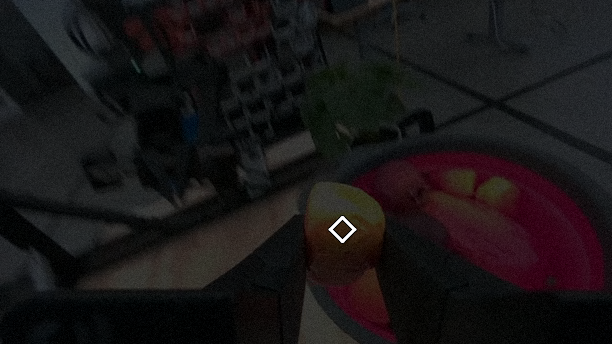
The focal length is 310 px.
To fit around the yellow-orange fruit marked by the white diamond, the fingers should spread 0.023m.
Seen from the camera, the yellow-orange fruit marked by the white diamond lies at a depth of 0.088m.
